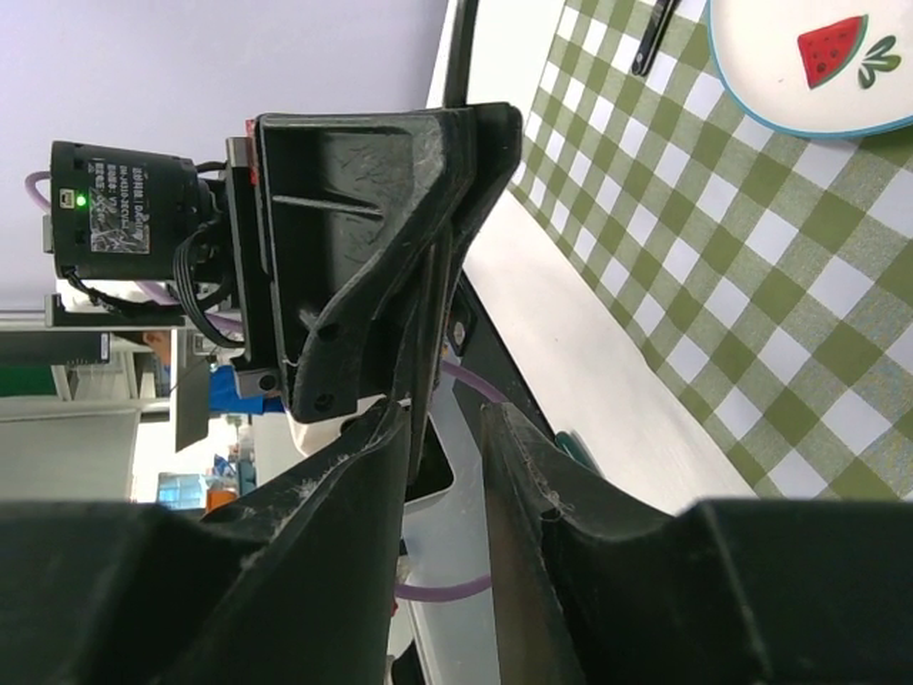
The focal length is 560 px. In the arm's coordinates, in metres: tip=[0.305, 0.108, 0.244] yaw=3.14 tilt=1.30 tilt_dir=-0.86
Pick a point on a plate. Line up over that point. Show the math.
Plate: at (816, 67)
Where the gripper would land: right of the image
Error right in the image ≈ -0.058 m
Error up in the image ≈ 0.152 m
Image right, in the arm's axes = (cos(yaw), sin(yaw)) = (cos(3.14), sin(3.14)) = (-1.000, 0.002)
Image up, in the arm's axes = (-sin(yaw), cos(yaw)) = (-0.002, -1.000)
Move = error right × image right + error up × image up = -0.058 × (-1.000, 0.002) + 0.152 × (-0.002, -1.000) = (0.058, -0.152) m
New position = tip + move = (0.305, 0.108) + (0.058, -0.152) = (0.363, -0.044) m
Length of the move = √(0.058² + (-0.152)²) = 0.163 m
Lined up before the move (within 0.02 m)? 0.163 ≥ 0.02, so no
